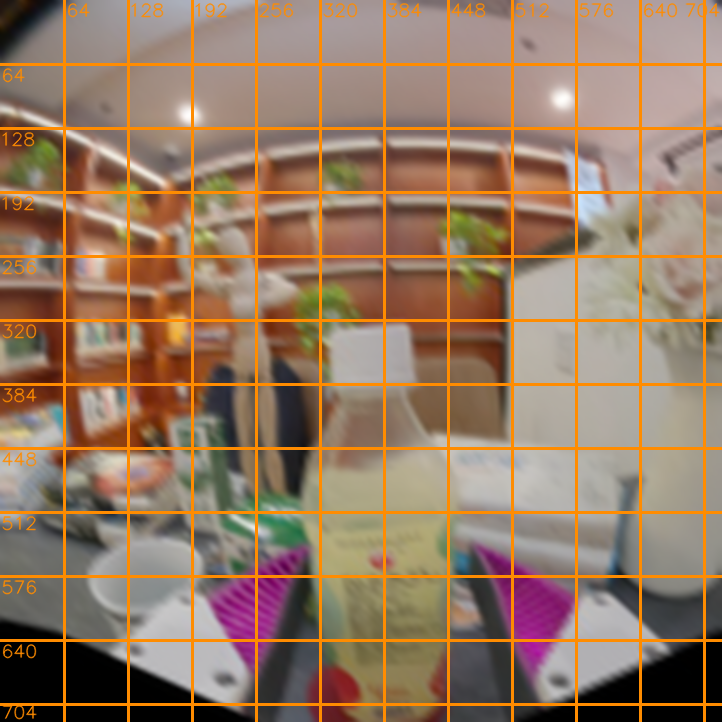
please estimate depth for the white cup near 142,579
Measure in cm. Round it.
Around 18 centimeters.
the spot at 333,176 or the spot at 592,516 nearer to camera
I'd say the spot at 592,516.
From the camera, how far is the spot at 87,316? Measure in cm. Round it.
It's about 182 centimeters away.
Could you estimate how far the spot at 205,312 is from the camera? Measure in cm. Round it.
251 centimeters.
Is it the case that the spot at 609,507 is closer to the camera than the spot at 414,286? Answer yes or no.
yes
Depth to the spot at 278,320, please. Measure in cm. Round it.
I'd say 244 centimeters.
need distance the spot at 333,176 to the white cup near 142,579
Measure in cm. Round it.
roughly 243 centimeters
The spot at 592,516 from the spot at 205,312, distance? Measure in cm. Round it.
I'd say 267 centimeters.
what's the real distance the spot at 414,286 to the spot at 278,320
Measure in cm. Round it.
Approximately 92 centimeters.
